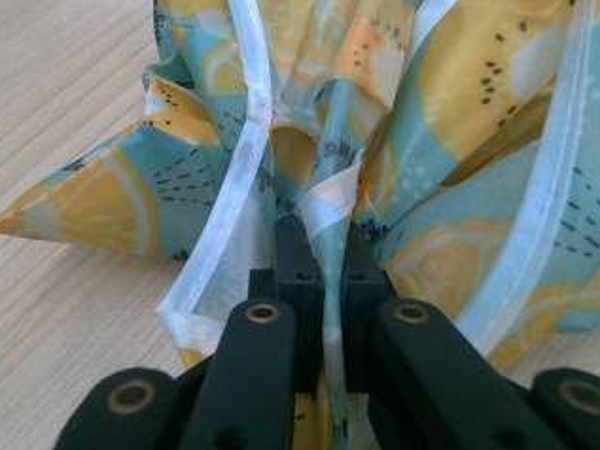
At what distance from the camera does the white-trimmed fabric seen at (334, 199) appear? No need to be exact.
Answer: Roughly 4 inches
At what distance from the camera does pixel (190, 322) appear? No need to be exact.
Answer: Roughly 4 inches
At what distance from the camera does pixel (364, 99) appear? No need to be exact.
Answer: Roughly 4 inches
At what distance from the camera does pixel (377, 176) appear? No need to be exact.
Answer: Roughly 4 inches
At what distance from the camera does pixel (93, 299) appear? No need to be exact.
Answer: Roughly 5 inches
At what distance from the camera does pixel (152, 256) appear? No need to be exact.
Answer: Roughly 5 inches
